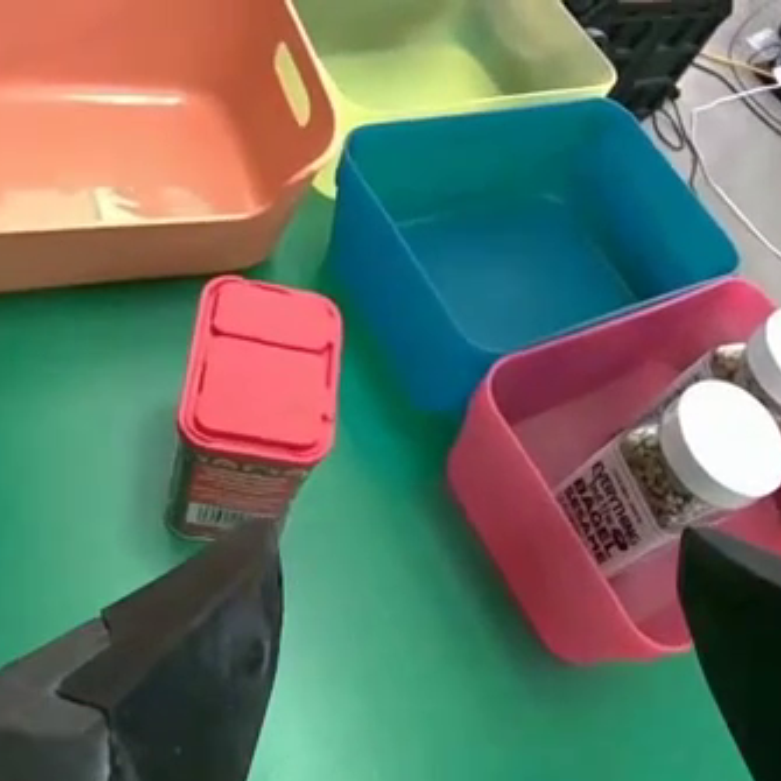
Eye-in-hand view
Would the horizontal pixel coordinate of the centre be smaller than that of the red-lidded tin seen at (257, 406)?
no
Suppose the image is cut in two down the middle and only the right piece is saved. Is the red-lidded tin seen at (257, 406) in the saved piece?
no
